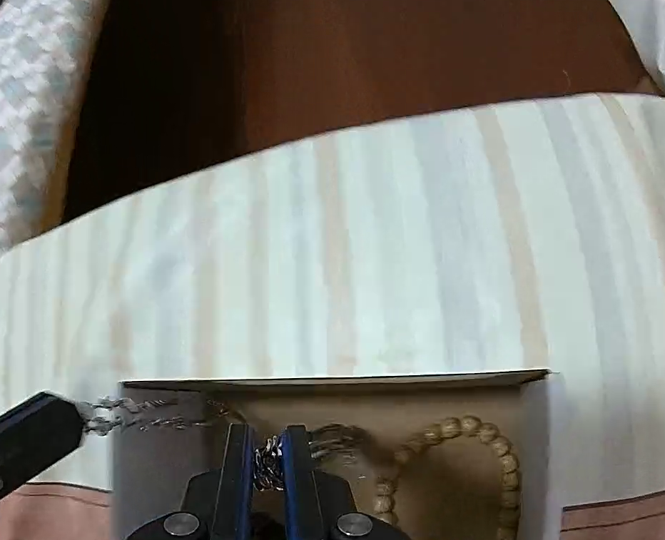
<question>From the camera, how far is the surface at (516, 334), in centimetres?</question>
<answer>19.9</answer>
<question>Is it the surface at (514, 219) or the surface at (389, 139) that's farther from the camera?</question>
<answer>surface at (389, 139)</answer>
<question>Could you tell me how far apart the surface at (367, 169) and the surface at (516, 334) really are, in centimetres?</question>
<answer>12.0</answer>
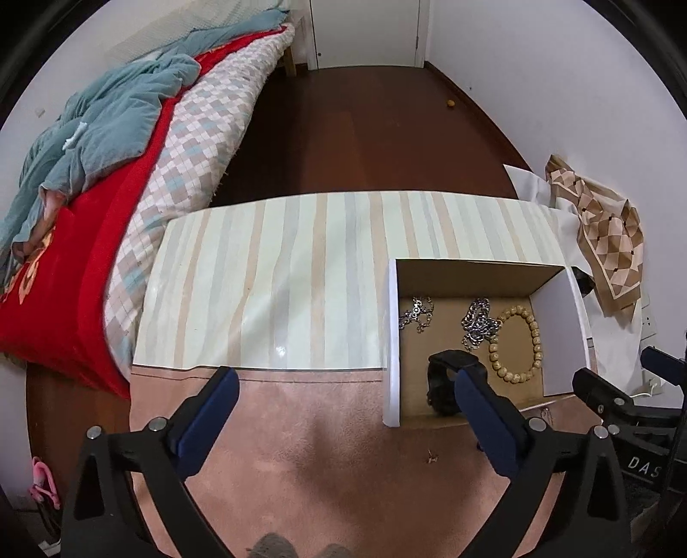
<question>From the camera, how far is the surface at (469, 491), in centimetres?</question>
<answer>17.5</answer>
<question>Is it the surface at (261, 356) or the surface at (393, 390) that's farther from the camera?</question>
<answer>surface at (261, 356)</answer>
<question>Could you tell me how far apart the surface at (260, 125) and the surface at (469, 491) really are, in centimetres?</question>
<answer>155.8</answer>
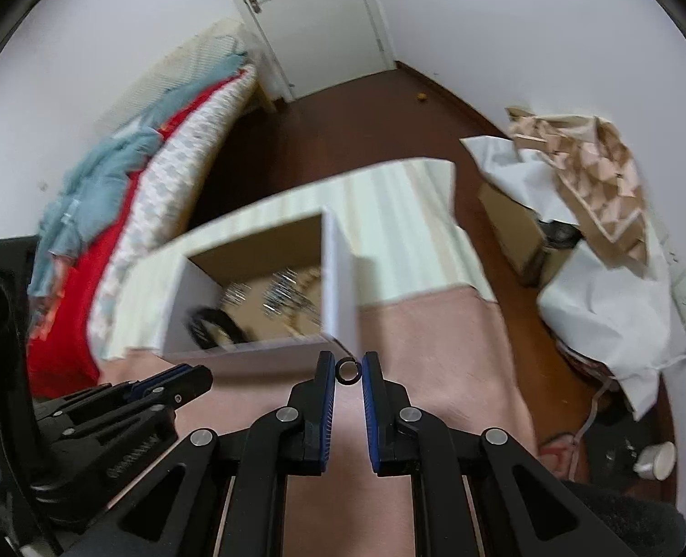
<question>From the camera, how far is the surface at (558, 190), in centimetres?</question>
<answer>52.4</answer>
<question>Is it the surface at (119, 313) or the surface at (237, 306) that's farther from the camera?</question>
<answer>surface at (119, 313)</answer>
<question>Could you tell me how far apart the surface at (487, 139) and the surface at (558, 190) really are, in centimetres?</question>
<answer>27.3</answer>
